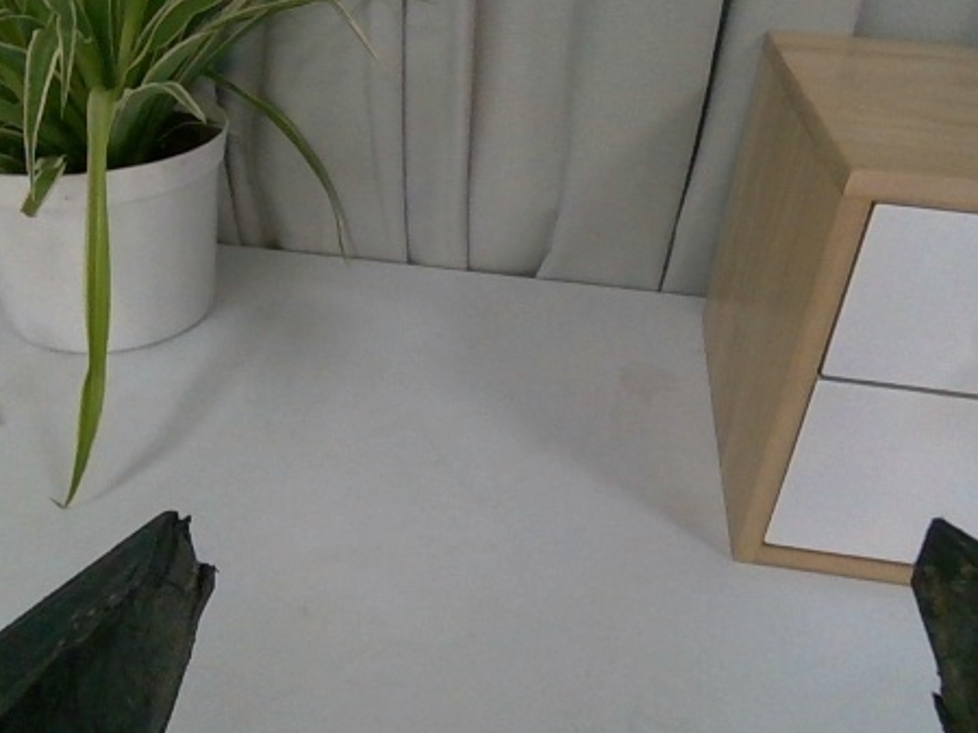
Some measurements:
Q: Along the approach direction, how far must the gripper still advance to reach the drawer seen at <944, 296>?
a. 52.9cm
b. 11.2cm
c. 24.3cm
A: c
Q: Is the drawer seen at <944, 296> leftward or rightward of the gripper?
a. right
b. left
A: a
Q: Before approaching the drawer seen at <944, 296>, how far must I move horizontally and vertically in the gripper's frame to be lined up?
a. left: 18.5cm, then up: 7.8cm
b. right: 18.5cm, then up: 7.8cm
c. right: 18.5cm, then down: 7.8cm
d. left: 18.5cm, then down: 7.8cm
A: c
